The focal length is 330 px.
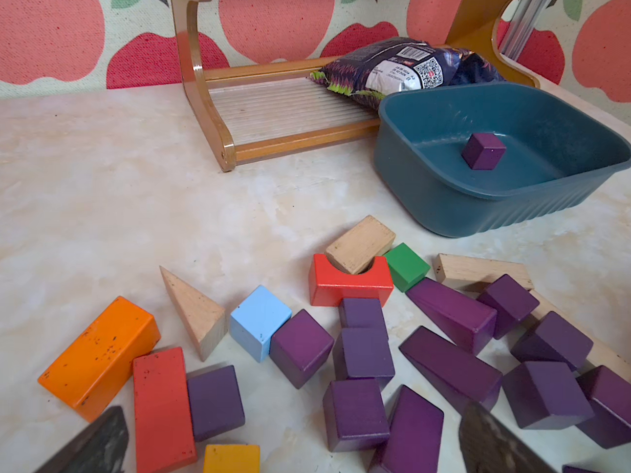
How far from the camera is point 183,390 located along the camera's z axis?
0.188 meters

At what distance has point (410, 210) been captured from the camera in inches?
13.08

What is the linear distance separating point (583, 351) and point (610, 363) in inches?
1.39

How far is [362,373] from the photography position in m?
0.200

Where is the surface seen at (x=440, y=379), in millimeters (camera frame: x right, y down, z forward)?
(80, 87, 223)

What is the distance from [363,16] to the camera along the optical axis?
561mm

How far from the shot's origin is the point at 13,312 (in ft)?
0.699

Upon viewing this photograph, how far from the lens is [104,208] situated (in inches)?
11.16

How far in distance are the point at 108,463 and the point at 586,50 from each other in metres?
0.847

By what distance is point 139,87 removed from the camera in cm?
42.4

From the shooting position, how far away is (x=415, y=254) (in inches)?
11.29

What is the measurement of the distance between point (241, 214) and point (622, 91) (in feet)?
2.263

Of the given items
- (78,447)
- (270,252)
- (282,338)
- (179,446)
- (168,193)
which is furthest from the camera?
(168,193)

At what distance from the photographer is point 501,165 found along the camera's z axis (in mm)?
416

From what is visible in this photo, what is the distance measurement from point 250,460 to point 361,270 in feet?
0.455

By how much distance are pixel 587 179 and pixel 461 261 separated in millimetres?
139

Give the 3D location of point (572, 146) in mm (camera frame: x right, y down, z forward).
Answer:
(279, -93, 384)

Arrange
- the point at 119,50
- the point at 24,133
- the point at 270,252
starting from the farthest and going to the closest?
the point at 119,50 > the point at 24,133 > the point at 270,252

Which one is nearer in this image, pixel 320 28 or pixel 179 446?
pixel 179 446

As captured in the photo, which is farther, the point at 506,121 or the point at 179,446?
the point at 506,121

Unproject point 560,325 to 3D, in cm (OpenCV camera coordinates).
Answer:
(16.9, 5.8, 24.4)

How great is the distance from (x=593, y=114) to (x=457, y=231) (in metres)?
0.427

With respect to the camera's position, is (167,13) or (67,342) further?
(167,13)
